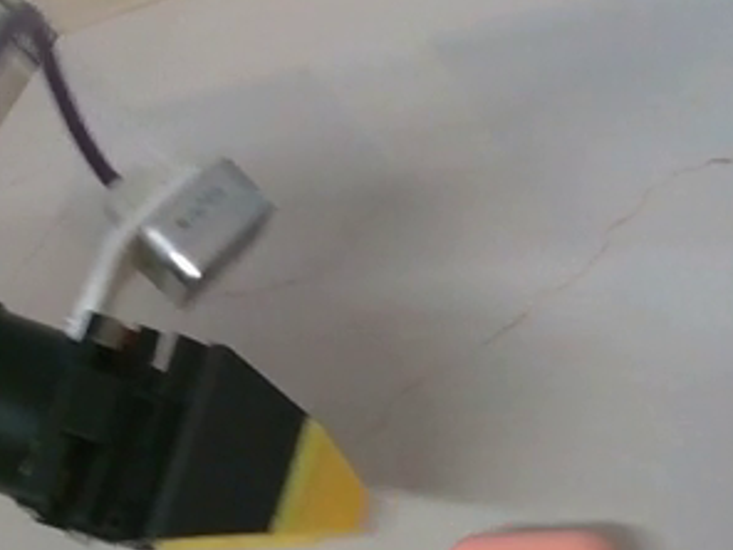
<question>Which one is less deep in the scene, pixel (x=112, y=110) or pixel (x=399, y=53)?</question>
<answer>pixel (x=399, y=53)</answer>
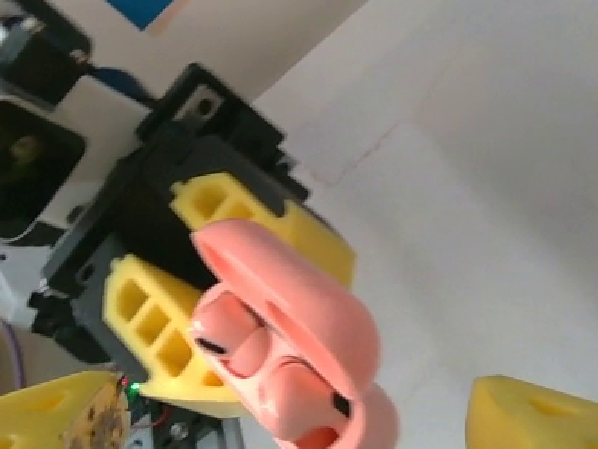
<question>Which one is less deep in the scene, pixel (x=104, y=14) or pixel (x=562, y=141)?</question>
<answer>pixel (x=562, y=141)</answer>
